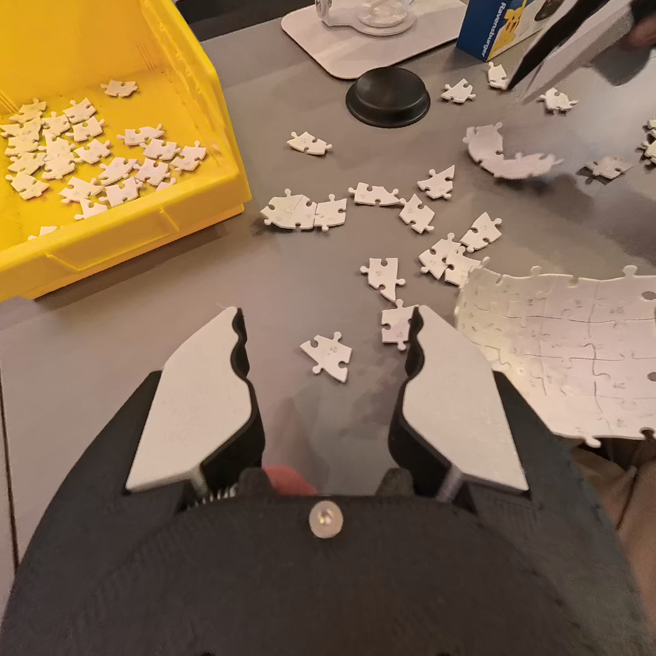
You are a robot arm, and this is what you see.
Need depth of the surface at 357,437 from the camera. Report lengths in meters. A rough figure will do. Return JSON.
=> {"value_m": 0.18}
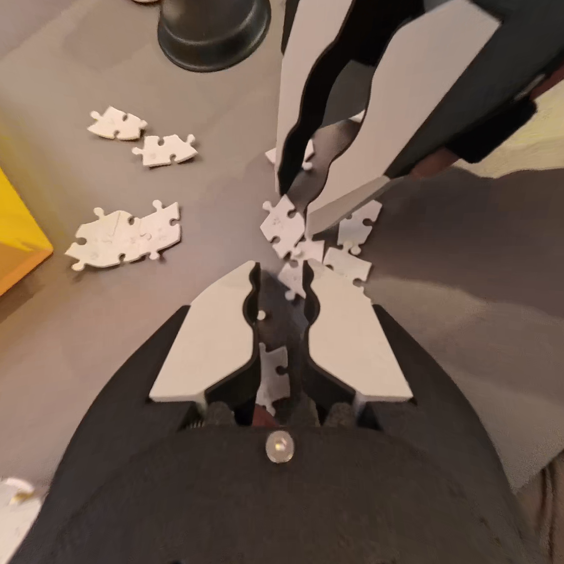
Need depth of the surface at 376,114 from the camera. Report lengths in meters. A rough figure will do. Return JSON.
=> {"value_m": 0.08}
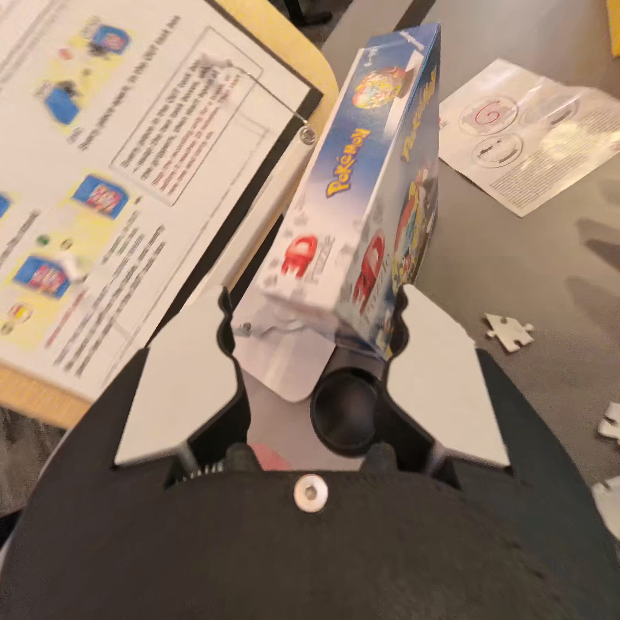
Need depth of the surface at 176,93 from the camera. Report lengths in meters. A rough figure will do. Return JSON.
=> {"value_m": 0.19}
